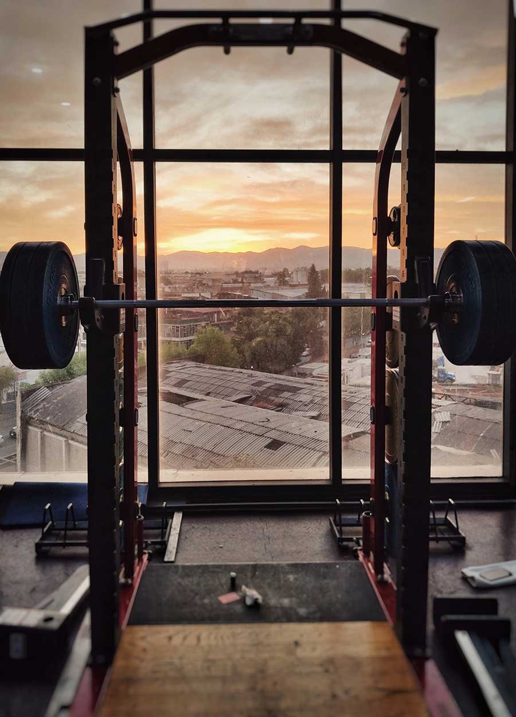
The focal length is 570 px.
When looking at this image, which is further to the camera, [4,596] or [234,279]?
[234,279]

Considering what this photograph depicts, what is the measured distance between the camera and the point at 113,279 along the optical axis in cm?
213

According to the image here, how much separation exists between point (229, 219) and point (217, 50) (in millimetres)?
1040

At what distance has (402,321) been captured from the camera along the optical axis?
82.0 inches

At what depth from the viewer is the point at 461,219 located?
3740mm

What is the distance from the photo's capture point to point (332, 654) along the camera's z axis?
6.56 feet

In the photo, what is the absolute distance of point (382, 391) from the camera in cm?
261

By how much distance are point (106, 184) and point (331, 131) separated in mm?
2002

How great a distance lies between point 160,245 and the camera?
3.64m

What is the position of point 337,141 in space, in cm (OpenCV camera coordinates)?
(50, -134, 354)

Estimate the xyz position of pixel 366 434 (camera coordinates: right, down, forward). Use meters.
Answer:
(0.71, 0.50, 3.76)

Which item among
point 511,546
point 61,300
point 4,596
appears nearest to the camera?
point 61,300

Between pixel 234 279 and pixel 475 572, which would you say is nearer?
pixel 475 572

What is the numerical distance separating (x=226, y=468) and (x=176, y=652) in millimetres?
1786

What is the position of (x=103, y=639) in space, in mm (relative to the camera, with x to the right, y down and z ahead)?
(-550, 1002, 2033)

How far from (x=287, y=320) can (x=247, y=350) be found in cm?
32

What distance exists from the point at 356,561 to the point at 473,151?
2.63 m

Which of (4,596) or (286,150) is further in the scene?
(286,150)

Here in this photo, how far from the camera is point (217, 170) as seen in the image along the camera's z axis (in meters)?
3.63

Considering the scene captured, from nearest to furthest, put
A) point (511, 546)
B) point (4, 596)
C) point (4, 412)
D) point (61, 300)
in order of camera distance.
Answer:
1. point (61, 300)
2. point (4, 596)
3. point (511, 546)
4. point (4, 412)

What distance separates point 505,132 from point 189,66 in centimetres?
206

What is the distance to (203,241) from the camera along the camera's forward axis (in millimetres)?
3684

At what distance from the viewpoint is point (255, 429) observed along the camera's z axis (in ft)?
12.3
